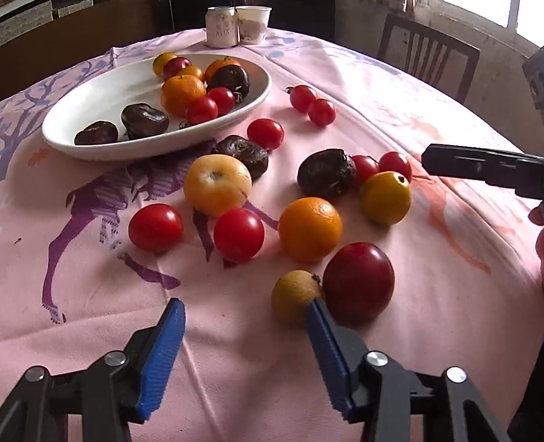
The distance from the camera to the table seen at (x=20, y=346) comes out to 4.2 inches.
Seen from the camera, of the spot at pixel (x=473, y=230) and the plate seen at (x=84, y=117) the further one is the plate seen at (x=84, y=117).
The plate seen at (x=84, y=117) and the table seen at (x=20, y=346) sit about 10.5 inches from each other.
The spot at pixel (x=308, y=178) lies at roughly 7.7 inches from the camera.
